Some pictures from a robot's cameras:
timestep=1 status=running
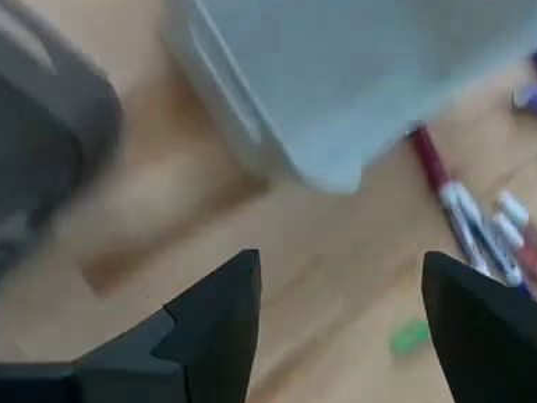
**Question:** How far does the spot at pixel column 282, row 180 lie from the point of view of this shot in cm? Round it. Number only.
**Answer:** 28

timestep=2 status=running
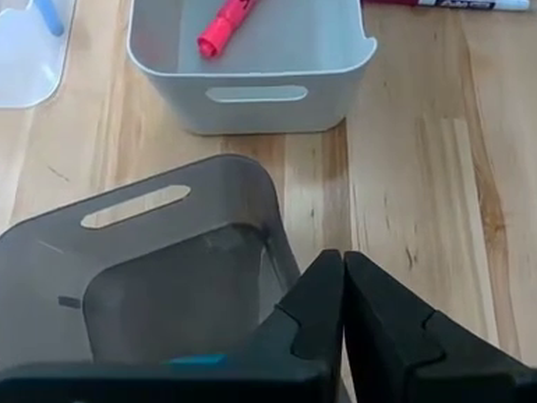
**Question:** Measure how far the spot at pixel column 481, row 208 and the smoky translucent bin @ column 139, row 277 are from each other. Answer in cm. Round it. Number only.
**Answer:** 23

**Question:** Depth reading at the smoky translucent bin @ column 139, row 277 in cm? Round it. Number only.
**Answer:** 29

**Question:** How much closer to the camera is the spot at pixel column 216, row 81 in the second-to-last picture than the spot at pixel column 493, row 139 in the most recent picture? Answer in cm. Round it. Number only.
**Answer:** 10

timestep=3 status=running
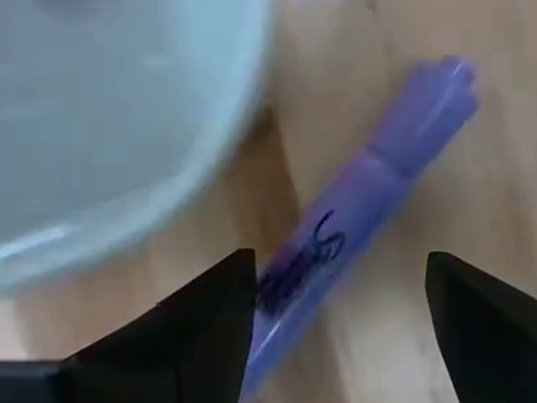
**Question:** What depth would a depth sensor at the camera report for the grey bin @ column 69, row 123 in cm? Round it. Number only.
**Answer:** 12

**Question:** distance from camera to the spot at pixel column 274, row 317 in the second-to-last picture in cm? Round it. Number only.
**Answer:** 7

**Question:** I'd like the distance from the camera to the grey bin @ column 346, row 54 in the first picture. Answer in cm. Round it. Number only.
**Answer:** 29

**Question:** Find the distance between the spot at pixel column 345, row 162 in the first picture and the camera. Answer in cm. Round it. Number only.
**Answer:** 24

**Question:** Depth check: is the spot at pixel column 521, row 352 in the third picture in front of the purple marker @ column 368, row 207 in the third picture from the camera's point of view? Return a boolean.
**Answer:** True

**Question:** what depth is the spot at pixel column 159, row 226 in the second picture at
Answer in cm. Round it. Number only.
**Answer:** 27

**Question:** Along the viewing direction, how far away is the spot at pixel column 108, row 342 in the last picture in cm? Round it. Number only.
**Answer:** 6

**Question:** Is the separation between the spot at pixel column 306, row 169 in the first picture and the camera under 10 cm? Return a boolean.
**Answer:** False

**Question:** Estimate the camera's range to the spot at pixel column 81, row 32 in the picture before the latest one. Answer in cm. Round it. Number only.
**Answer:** 36

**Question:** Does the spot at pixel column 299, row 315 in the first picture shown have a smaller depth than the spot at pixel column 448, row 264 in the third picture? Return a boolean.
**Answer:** False

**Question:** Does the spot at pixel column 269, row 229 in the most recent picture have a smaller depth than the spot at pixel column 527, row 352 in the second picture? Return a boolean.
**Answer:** True

